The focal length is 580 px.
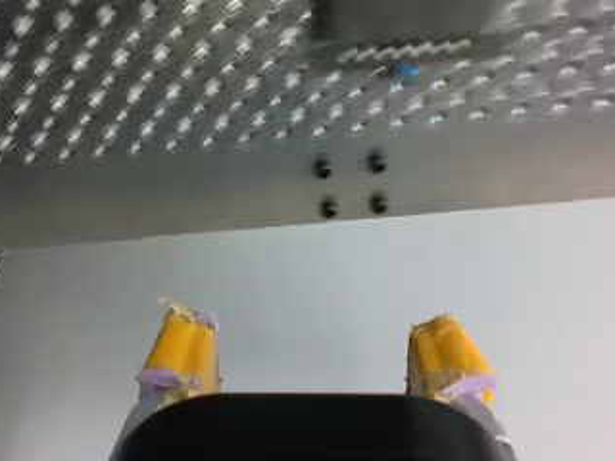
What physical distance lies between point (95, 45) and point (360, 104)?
0.424ft

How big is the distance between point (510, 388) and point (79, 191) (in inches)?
22.59

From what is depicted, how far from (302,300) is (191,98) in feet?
1.545

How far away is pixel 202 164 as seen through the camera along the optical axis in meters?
0.321

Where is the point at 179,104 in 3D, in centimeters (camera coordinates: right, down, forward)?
(-6.5, -6.4, 29.5)

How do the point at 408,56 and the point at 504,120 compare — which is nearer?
the point at 408,56

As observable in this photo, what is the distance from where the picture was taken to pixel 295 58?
0.276m

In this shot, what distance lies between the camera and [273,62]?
0.911 feet

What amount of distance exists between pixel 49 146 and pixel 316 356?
0.459 metres

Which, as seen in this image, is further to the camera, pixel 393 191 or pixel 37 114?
pixel 393 191

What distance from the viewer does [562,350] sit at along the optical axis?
734 millimetres

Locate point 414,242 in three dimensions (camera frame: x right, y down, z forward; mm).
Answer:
(144, 17, 779)

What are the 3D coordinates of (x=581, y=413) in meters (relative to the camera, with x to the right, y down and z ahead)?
(0.331, 0.222, 0.698)

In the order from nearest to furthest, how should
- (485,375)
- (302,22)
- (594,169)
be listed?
(485,375), (302,22), (594,169)

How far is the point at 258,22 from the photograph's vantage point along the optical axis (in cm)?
26.4

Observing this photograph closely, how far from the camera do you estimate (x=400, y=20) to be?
262 mm

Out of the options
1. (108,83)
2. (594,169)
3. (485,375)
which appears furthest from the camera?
(594,169)

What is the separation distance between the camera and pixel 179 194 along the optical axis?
1.107 ft

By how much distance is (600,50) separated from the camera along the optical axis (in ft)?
0.887

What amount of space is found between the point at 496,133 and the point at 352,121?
0.075 metres

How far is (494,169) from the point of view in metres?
0.320

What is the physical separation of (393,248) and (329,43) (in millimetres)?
522

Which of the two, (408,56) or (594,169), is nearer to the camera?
(408,56)
